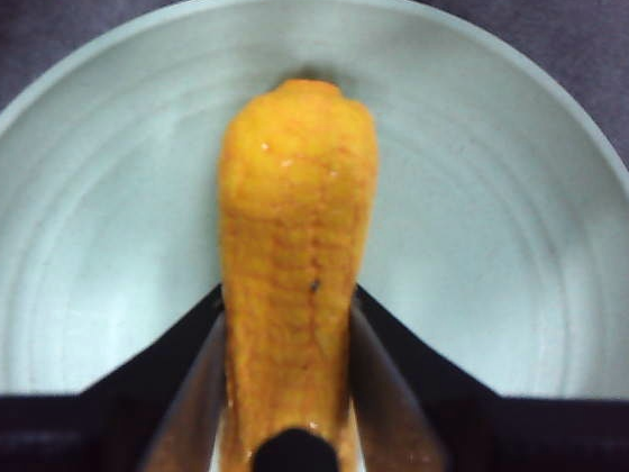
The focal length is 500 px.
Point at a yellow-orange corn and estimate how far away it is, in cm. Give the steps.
Location: (299, 154)
Opposite edges: (222, 275), (355, 275)
Apparent size = 355 - 222 = 133 px
Actual size ≈ 3.1 cm
Depth = focal length * actual size / apparent size = 500 * 3.1 / 133 = 11.7 cm
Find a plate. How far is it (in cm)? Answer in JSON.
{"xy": [70, 235], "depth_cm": 14.1}
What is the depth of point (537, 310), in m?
0.159
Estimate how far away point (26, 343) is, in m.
0.143
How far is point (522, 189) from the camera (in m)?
0.150
